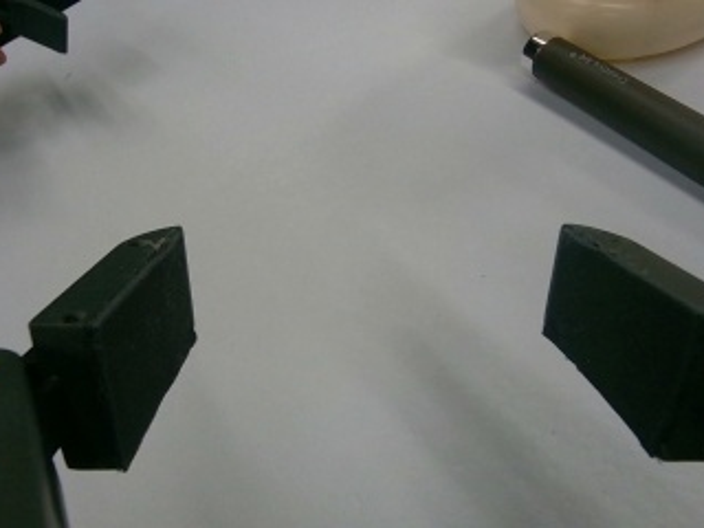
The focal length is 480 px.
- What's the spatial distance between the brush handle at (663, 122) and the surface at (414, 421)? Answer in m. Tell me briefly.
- About 0.143 m apart.
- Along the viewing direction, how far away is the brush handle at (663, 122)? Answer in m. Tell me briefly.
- About 0.180 m.
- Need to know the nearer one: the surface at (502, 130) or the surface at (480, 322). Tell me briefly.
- The surface at (480, 322) is the nearer one.
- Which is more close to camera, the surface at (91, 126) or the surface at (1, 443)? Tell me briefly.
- the surface at (1, 443)
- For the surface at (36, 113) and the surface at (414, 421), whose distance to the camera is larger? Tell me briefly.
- It's the surface at (36, 113).
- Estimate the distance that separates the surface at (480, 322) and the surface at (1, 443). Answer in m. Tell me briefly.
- 0.141 m
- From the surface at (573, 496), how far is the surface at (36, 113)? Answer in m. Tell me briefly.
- My estimate is 0.417 m.
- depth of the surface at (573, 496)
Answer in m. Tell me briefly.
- Its depth is about 0.129 m.
